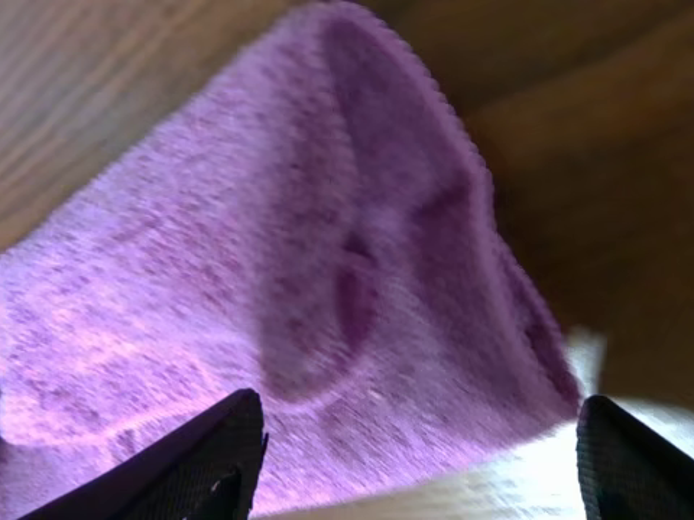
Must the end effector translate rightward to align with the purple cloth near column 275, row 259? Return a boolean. false
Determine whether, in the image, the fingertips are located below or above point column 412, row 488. above
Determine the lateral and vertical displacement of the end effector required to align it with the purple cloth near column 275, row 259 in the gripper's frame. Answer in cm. 3.7 centimetres to the left; 2.1 centimetres up
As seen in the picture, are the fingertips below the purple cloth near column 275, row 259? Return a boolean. true
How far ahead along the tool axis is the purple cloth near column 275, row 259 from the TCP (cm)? 3.7 centimetres
